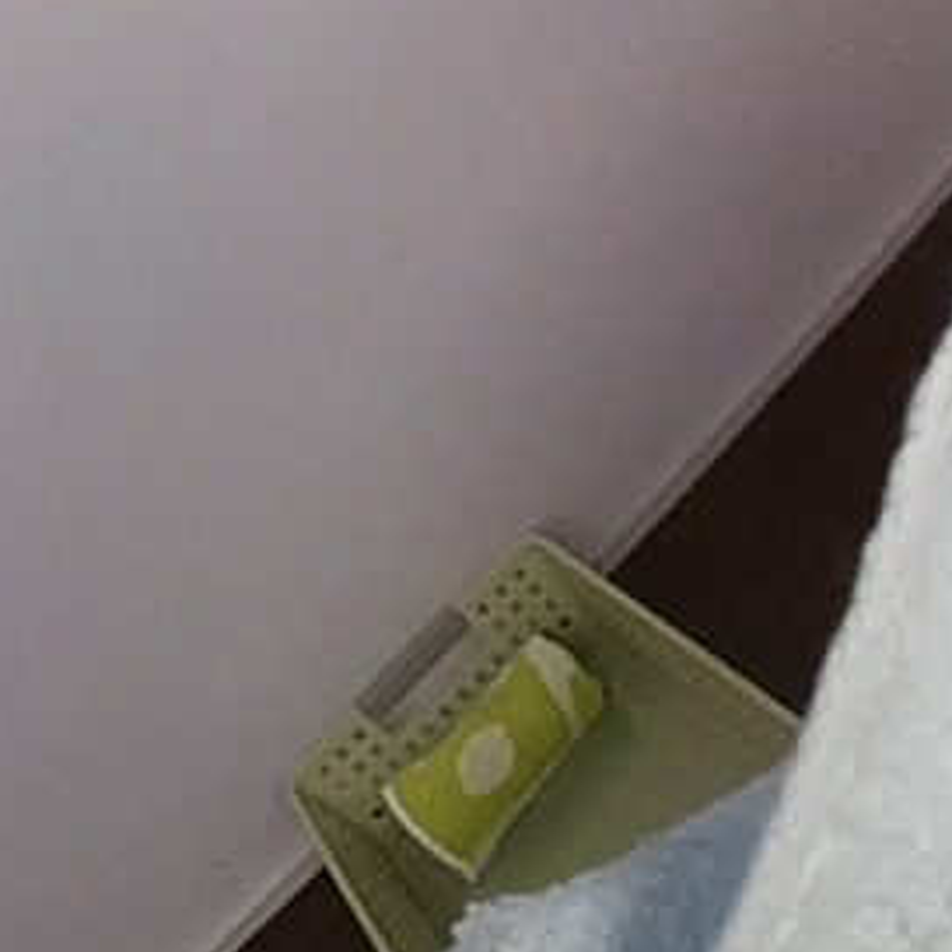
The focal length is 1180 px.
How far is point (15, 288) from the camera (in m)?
0.577
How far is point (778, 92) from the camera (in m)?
0.718
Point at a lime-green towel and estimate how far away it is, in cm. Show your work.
Position in the image: (460, 792)
Edges: (419, 842), (587, 674)
Apparent size = sqrt((587 - 419)^2 + (842 - 674)^2) = 238 px
Physical size ≈ 12.9 cm
Depth = focal length * physical size / apparent size = 1180 * 12.9 / 238 = 64.0 cm
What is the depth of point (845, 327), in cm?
74.6
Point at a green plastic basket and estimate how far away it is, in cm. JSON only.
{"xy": [684, 733], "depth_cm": 60.9}
